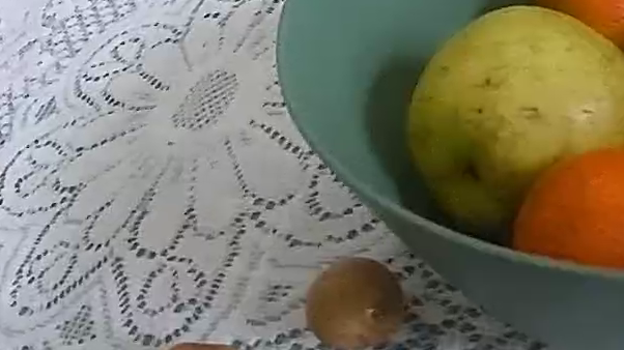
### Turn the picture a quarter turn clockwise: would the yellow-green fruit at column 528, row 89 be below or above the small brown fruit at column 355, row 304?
below

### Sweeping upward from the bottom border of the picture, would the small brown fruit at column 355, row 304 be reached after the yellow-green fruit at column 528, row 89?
no

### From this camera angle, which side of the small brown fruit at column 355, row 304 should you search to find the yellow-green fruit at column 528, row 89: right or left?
right

